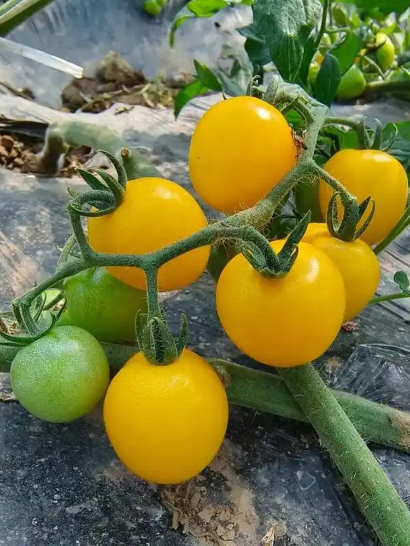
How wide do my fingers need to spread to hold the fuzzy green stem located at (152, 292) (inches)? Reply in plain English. It's about 0.1 inches across.
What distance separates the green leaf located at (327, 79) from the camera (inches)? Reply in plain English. About 12.4 inches.
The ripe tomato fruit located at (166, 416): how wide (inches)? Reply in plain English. About 1.2 inches across.
